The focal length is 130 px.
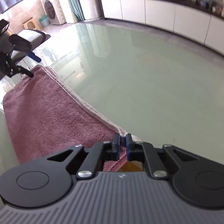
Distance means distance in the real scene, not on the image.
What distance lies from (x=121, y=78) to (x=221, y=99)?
0.223 meters

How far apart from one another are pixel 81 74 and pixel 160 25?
143.4cm

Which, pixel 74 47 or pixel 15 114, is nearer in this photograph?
pixel 15 114

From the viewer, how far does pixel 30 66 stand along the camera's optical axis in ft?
1.305

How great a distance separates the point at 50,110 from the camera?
8.50 inches

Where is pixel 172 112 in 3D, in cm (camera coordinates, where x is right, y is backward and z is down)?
(10.5, -20.4, 0.1)

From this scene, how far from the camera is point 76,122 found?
19.3 cm

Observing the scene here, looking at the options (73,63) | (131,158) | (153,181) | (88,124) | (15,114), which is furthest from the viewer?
(73,63)

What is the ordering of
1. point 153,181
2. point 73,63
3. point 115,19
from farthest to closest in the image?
1. point 115,19
2. point 73,63
3. point 153,181

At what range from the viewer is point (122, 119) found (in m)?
0.216

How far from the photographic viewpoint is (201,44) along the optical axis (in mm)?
1018

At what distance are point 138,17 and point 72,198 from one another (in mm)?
1814

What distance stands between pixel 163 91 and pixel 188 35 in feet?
4.287

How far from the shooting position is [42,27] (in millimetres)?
2457

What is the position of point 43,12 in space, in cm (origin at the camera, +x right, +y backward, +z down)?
(-184.7, -219.1, -249.6)

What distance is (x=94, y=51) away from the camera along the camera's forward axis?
340mm

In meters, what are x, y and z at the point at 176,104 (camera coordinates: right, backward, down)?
(0.115, -0.210, -0.013)

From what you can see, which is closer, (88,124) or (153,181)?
(153,181)

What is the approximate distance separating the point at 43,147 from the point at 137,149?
155mm

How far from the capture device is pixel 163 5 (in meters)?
0.937

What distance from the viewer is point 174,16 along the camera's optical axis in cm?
96.3

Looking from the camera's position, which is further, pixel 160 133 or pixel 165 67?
pixel 165 67

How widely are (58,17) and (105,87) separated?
2.865 metres
